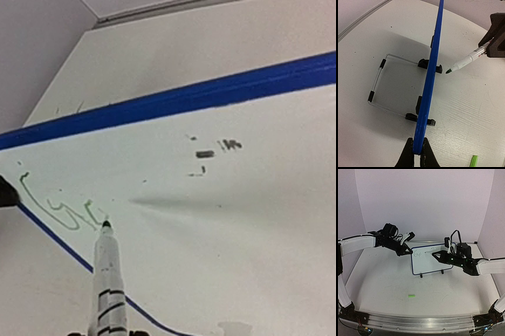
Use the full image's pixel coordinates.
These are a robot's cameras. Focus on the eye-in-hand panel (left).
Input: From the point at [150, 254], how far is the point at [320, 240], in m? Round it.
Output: approx 0.09 meters
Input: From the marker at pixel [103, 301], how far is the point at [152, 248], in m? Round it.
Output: approx 0.08 meters
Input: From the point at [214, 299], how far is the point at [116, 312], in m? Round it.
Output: approx 0.12 meters
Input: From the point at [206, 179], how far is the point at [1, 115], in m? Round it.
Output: approx 0.66 meters
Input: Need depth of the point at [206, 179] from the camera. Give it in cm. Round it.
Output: About 13 centimeters from the camera.
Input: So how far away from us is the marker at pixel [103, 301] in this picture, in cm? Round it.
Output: About 10 centimeters from the camera.
